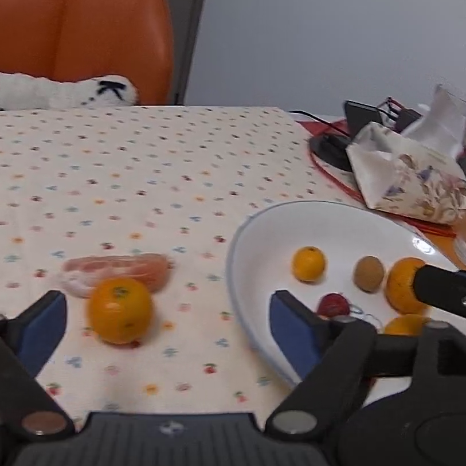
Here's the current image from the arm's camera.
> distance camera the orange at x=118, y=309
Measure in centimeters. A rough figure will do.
I'd say 22 cm.
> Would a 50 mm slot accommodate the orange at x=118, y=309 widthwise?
Yes.
